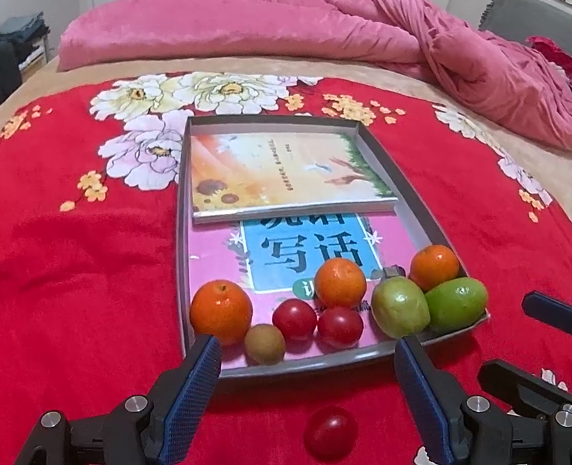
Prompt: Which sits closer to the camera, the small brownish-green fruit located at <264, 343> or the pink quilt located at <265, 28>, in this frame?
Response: The small brownish-green fruit, I think.

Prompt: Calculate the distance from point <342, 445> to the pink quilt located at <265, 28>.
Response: My estimate is 29.5 inches.

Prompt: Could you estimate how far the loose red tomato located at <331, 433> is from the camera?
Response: Around 6.2 inches.

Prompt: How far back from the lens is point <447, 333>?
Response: Maybe 8.0 inches.

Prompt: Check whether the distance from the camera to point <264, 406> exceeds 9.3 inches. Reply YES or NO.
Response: NO

